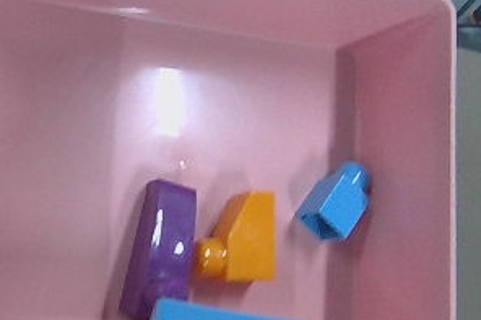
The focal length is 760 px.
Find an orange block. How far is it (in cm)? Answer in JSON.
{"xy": [236, 254], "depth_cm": 53.9}
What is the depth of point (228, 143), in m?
0.57
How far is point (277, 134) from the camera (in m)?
0.59
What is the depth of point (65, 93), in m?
0.54
